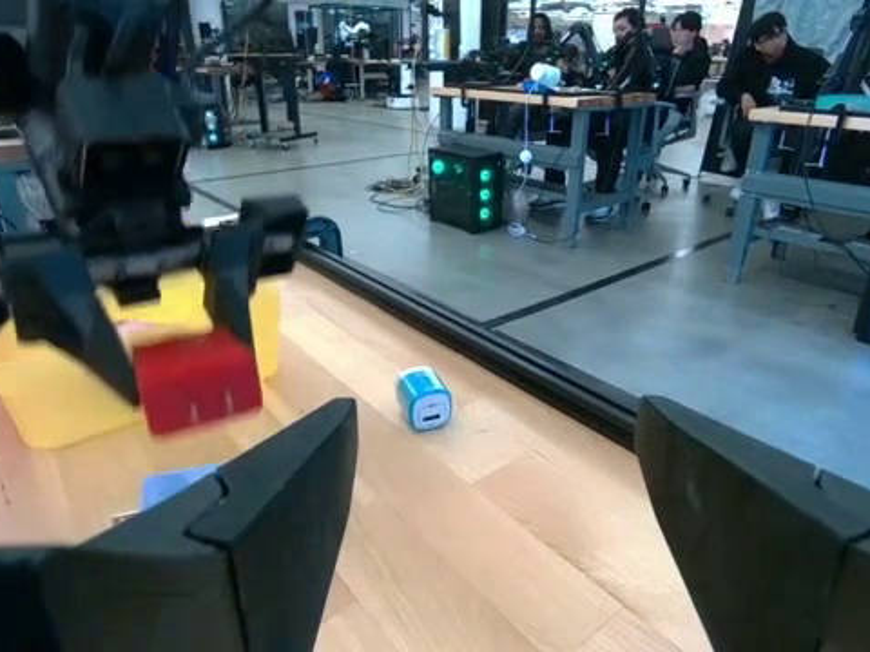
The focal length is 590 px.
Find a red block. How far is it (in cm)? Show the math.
Position in the image: (200, 386)
Edges: (141, 392), (256, 368)
Size in the image = √((256 − 141)² + (392 − 368)²) = 117 px
True size ≈ 4.6 cm
Depth = focal length × true size / size in the image = 590 × 4.6 / 117 = 23.2 cm
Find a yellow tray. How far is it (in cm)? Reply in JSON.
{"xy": [62, 406], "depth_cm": 37.1}
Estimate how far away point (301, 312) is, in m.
0.57
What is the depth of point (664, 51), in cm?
356.9
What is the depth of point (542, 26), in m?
3.53
